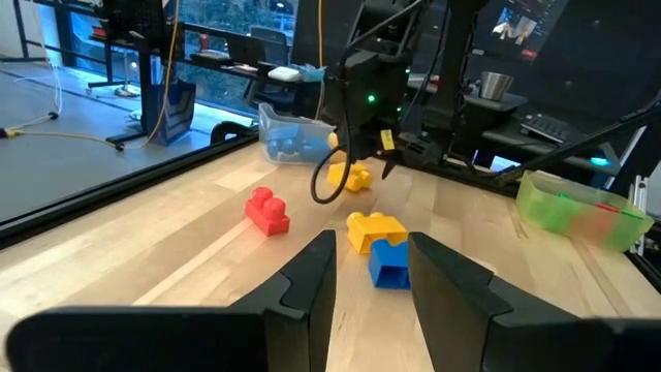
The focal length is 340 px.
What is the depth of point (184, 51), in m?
2.28
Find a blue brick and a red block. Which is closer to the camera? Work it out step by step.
Blue brick: at (388, 258), depth ≈ 36.5 cm
Red block: at (264, 207), depth ≈ 41.9 cm
Comparison: 36.5 < 41.9
Closer to the camera: blue brick
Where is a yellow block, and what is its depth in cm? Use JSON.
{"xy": [375, 227], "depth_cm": 41.9}
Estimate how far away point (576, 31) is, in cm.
266.8
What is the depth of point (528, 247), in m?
0.52
